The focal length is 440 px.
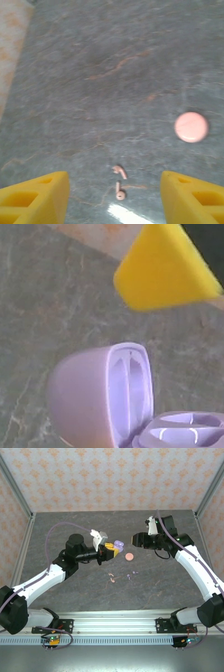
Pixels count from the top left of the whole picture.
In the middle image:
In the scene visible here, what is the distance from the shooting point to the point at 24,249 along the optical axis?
0.684 meters

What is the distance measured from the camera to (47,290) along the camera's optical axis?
612 mm

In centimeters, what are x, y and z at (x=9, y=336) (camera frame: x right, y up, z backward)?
(-11.4, -0.1, -52.4)

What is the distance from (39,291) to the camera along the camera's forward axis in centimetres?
60.6

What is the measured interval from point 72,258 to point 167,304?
1.848ft

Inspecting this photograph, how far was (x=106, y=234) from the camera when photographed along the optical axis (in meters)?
0.785

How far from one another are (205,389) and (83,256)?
1.013 ft

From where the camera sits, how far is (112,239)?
2.570 feet

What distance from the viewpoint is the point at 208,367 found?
1.829 feet

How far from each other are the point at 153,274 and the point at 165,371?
0.396 metres

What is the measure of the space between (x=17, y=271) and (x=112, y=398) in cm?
57.5

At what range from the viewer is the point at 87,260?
702mm

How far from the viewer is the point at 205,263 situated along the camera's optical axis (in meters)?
0.136

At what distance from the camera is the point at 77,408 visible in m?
0.077

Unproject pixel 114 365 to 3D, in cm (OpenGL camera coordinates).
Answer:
(0.1, -0.6, -8.3)

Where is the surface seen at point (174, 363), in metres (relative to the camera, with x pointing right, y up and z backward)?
(0.079, -0.034, -0.551)
